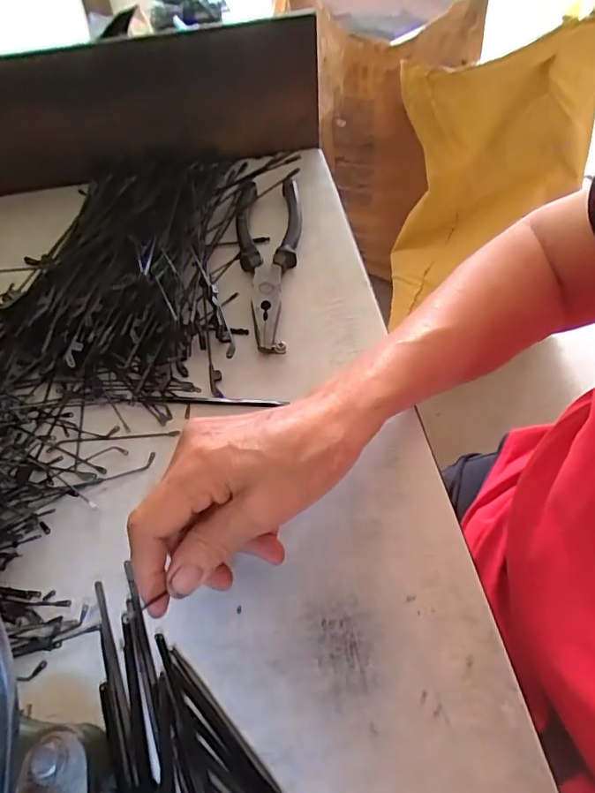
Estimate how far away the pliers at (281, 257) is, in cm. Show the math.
Opposite edges: (254, 183), (275, 354)
True span across the view ≈ 13.8 cm
Apparent span = √((275 − 254)² + (354 − 183)²) = 172 px
Focal length ≈ 520 px
Distance = focal length × true span / apparent span = 520 × 13.8 / 172 = 41.7 cm
